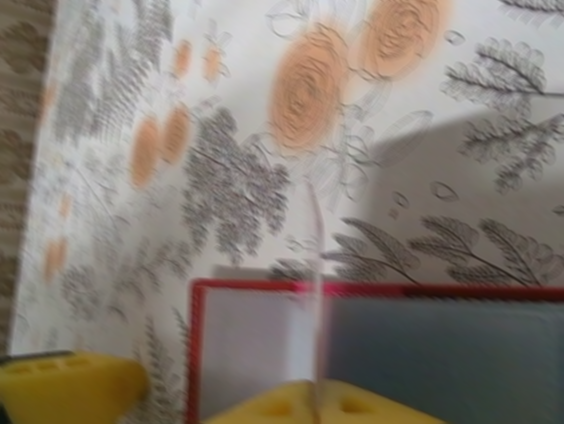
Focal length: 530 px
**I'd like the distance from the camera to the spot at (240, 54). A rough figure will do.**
0.21 meters

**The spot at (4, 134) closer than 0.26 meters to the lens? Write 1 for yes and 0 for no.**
0

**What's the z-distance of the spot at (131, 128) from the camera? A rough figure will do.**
0.31 meters

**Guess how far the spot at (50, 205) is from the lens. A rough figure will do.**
0.48 meters

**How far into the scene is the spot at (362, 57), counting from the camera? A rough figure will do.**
0.15 meters

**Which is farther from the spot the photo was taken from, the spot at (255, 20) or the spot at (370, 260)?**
The spot at (255, 20)

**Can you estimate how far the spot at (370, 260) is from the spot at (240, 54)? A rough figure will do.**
0.12 meters

